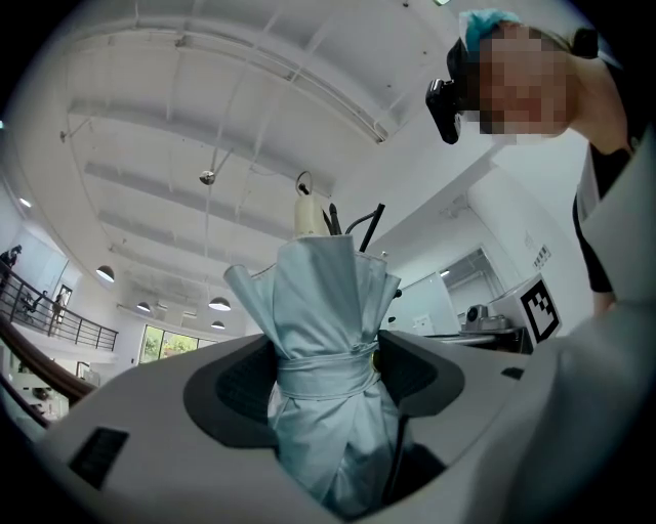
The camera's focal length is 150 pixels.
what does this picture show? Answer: a wide fisheye view of a folded, tied light blue umbrella-like bundle standing upright in a white room, with a person in a headset off to the right.
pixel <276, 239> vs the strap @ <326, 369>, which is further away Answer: Pixel <276, 239>
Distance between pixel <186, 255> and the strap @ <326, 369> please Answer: About 5.0 m
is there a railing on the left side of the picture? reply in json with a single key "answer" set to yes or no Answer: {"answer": "yes"}
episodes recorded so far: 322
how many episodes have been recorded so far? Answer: 322 episodes
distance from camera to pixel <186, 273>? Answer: About 3.9 m
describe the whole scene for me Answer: a pale blue fabric bundle with a band around its middle stands upright in the center, between dark pads on a light grey surface. behind it is a bright indoor space with a high white ceiling, hanging lamps and a railing on the left. on the right, someone with a blurred face wears a black headset and a blue head covering, and there's a black and white square marker below them.
